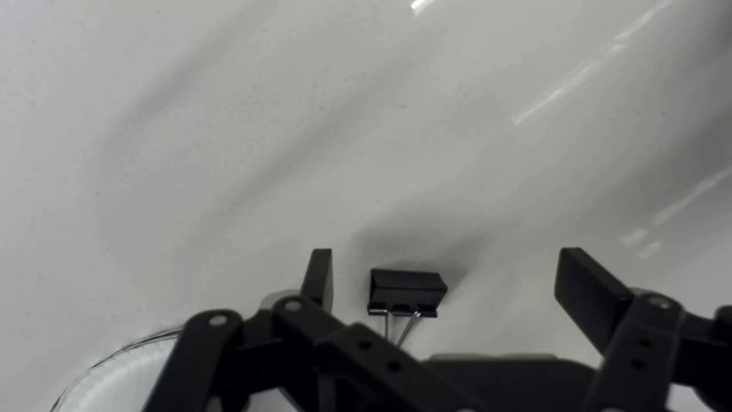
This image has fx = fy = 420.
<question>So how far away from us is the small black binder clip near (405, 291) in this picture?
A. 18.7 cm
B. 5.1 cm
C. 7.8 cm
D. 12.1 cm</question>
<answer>A</answer>
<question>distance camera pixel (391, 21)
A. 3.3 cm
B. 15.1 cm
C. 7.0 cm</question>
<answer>B</answer>
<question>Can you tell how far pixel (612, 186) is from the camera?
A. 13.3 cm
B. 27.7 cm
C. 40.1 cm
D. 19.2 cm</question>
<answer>D</answer>
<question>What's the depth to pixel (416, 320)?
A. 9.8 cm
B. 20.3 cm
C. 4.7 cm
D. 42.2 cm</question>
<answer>B</answer>
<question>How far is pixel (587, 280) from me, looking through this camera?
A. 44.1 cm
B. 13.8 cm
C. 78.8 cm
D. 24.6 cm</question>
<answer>B</answer>
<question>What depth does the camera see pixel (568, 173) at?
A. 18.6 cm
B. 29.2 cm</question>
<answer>A</answer>
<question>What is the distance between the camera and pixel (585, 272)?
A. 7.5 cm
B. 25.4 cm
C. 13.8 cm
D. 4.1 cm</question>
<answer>C</answer>
